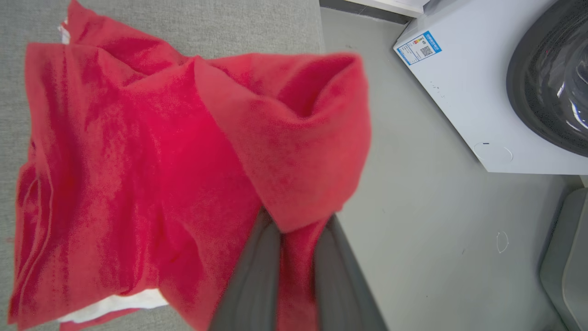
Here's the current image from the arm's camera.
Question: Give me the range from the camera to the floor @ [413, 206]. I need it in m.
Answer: ~0.752 meters

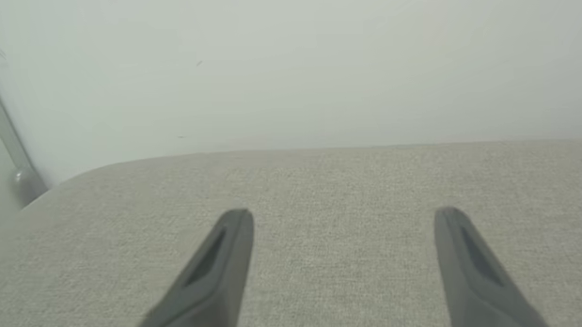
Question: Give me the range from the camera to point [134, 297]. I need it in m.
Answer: ~0.303 meters

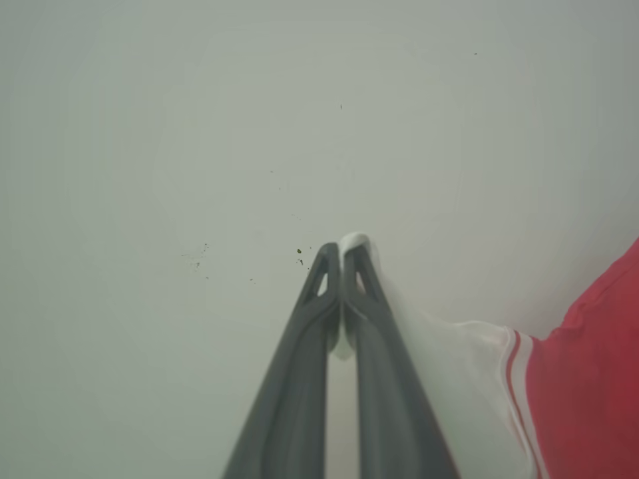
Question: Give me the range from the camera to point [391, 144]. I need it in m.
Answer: ~0.352 meters

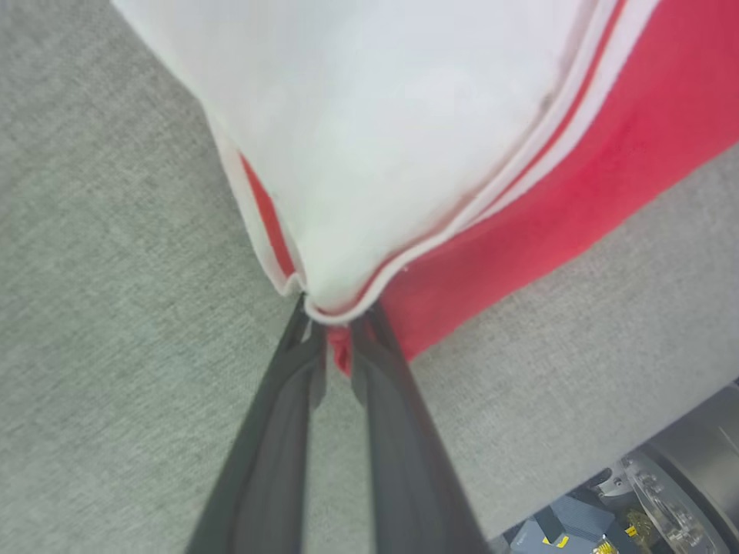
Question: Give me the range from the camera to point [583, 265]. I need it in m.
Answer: ~0.114 meters

